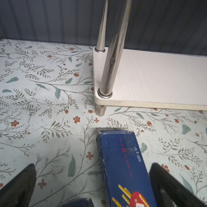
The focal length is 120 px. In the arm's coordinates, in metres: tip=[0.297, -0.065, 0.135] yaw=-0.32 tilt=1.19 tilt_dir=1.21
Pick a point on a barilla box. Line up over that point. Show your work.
Barilla box: at (122, 161)
Where the gripper would land: (84, 192)
Error right in the picture ≈ 0.057 m
Error up in the picture ≈ 0.034 m
Picture right, in the arm's axes = (cos(yaw), sin(yaw)) = (cos(-0.32), sin(-0.32)) = (0.949, -0.315)
Picture up, in the arm's axes = (-sin(yaw), cos(yaw)) = (0.315, 0.949)
Move = error right * picture right + error up * picture up = 0.057 * (0.949, -0.315) + 0.034 * (0.315, 0.949) = (0.065, 0.014) m
New position = tip + move = (0.297, -0.065) + (0.065, 0.014) = (0.362, -0.051) m
Length of the move = sqrt(0.065^2 + 0.014^2) = 0.066 m
Lined up before moving (within 0.02 m)? 0.066 >= 0.02, so no
